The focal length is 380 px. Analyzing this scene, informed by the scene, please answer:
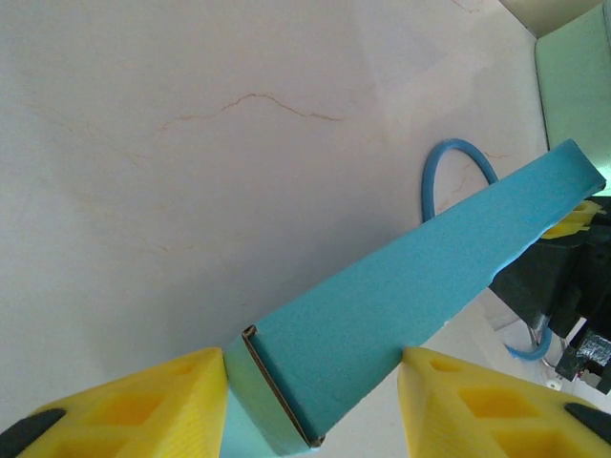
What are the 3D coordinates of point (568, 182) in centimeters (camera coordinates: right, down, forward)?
(11.2, -2.0, 15.9)

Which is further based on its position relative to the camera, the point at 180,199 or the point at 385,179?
the point at 385,179

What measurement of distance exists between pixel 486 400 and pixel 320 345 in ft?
0.117

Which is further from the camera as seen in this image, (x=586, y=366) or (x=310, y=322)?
(x=586, y=366)

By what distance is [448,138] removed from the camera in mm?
341

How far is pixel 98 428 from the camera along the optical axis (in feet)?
0.192

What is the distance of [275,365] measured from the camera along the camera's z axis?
82 mm

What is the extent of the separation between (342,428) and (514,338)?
20.3cm

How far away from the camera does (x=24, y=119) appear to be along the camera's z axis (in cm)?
16.4

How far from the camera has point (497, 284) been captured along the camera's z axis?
0.701 ft

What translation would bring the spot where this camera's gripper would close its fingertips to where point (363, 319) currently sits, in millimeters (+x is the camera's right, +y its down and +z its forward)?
(13, -12, 1)

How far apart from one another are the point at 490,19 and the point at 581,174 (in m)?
0.362

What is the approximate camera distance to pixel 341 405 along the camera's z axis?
0.084 metres

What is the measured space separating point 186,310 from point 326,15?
23.8 cm

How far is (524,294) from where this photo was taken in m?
0.201

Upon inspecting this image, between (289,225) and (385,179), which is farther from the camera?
(385,179)

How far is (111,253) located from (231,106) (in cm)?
10.9

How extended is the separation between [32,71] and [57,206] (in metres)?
0.064

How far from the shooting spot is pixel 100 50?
188mm

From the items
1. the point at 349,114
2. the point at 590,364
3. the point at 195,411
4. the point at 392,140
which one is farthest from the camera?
the point at 392,140

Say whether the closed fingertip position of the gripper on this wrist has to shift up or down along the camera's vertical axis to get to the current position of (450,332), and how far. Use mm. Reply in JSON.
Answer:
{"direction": "down", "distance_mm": 47}

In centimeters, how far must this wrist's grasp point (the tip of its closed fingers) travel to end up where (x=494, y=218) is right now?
8.3

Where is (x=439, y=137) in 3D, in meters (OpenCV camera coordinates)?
(0.120, -0.082, 0.336)

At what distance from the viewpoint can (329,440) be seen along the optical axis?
21.8 cm

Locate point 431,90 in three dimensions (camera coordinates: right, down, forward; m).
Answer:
(0.116, -0.127, 0.344)

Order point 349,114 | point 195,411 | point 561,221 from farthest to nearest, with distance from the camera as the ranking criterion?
1. point 349,114
2. point 561,221
3. point 195,411

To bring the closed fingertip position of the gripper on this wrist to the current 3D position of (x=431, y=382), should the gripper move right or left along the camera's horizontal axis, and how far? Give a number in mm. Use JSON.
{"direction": "right", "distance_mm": 22}
